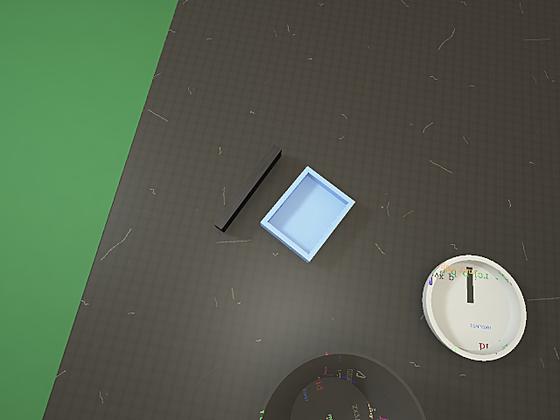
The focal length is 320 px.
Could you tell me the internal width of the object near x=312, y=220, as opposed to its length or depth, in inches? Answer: 2
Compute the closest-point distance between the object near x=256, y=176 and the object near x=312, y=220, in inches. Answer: 1
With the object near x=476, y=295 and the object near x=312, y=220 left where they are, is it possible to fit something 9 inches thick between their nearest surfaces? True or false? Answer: False.
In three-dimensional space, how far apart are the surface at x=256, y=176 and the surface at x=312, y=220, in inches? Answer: 3
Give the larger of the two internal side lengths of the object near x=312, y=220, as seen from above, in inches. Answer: 3
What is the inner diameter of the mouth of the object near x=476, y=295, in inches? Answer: 3
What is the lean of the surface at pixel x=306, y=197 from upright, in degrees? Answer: 90
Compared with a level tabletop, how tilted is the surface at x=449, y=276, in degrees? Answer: 0
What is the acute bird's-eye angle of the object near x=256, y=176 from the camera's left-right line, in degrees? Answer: 56
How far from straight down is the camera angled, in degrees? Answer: 15
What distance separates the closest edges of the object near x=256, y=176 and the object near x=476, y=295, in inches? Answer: 8
